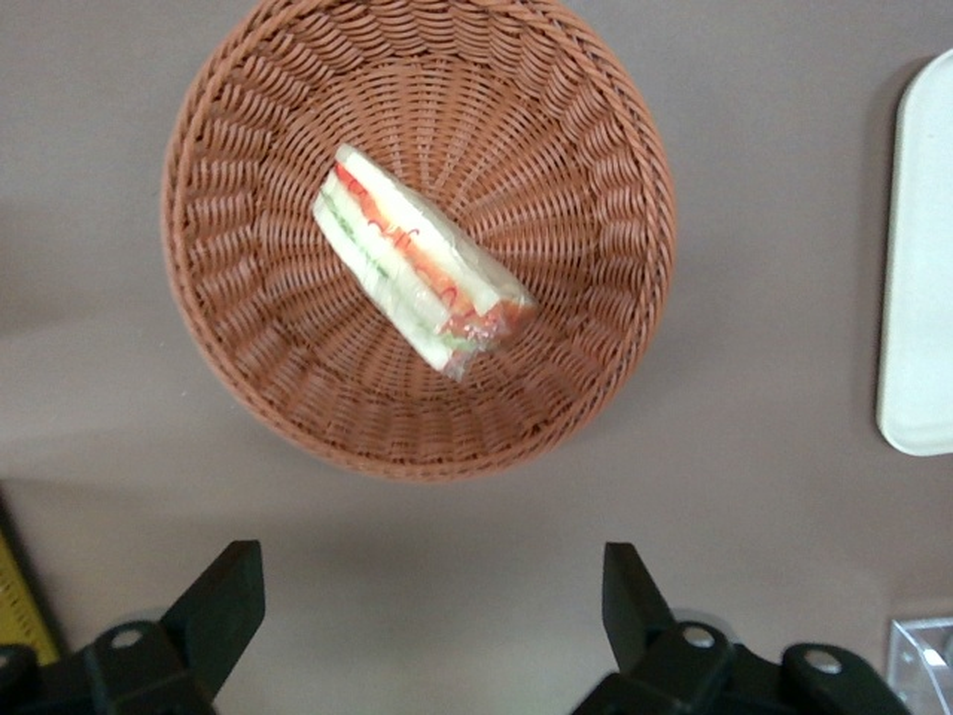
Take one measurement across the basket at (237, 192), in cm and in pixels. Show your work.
Actual span: about 28.8 cm
Edge pixels: (164, 240), (673, 240)
Span in the image = 673 - 164 = 509 px
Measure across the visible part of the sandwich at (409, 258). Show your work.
Actual span: about 5.5 cm
Edge pixels: (372, 300), (445, 218)
Span in the image = sqrt((445 - 372)^2 + (300 - 218)^2) = 110 px
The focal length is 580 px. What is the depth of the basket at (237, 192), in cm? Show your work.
Depth = focal length * actual span / span in the image = 580 * 28.8 / 509 = 32.8 cm
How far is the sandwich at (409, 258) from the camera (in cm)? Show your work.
Depth = focal length * actual span / span in the image = 580 * 5.5 / 110 = 29.0 cm
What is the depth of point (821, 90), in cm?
34.5
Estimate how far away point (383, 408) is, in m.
0.399
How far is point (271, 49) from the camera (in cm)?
30.2
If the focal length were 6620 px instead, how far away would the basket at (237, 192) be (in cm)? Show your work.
Depth = focal length * actual span / span in the image = 6620 * 28.8 / 509 = 374.6 cm
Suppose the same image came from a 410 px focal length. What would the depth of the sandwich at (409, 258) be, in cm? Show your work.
Depth = focal length * actual span / span in the image = 410 * 5.5 / 110 = 20.5 cm
